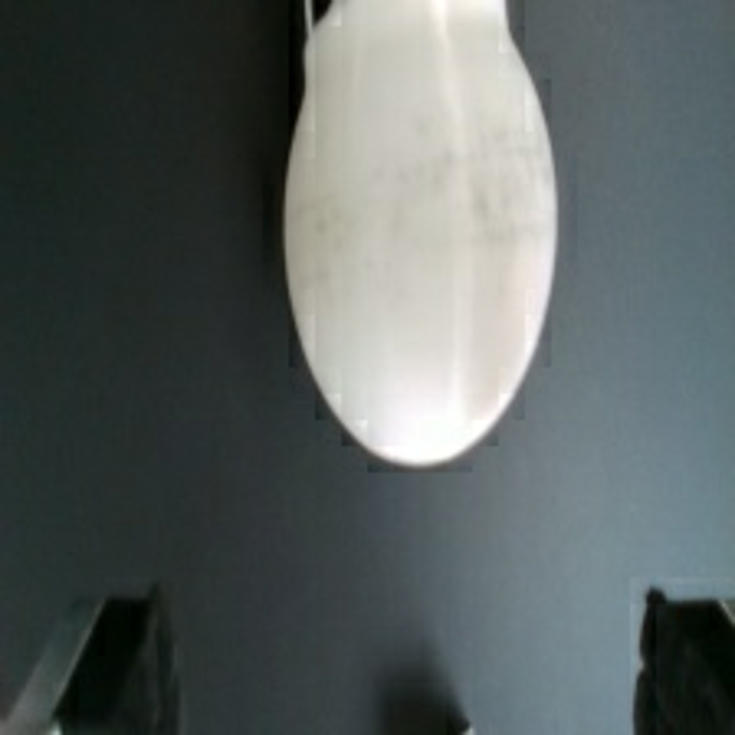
Give me the depth of pixel (x=447, y=411). In centimeters, please. No need to be exact. Don't use digits.
=> ten centimetres
Checking: how far is pixel (x=241, y=441) from my camera right now in centimeters? No need to be exact. Don't use digits.
=> fifteen centimetres
I need to know which of pixel (x=388, y=434) and pixel (x=520, y=421) is farther from the camera.
=> pixel (x=520, y=421)
Estimate the distance from the camera to pixel (x=333, y=582). In centimeters, please. No need to be exact. Don't use digits.
=> sixteen centimetres
Estimate, in the real 3D scene, the distance from pixel (x=520, y=421) to pixel (x=434, y=401). In centimeters, please. No need to be exact. Don't use digits.
=> six centimetres
Depth to pixel (x=428, y=520), please. In centimeters, please. No need to be exact. Don't use digits.
=> sixteen centimetres
Let me know the depth of pixel (x=434, y=401). In centimeters, please. No need to be exact. Don't use digits.
=> ten centimetres
